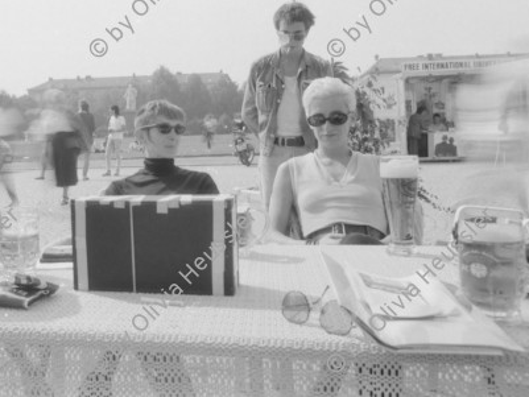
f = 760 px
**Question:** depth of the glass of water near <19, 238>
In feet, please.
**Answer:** 5.1 feet

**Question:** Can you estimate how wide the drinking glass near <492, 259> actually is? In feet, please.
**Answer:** 0.3 feet

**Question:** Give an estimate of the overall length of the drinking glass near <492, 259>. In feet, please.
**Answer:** 0.6 feet

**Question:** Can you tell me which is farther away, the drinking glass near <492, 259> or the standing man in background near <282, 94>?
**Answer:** the standing man in background

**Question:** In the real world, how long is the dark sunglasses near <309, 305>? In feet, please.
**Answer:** 0.4 feet

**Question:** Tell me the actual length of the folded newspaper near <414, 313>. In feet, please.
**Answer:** 1.0 feet

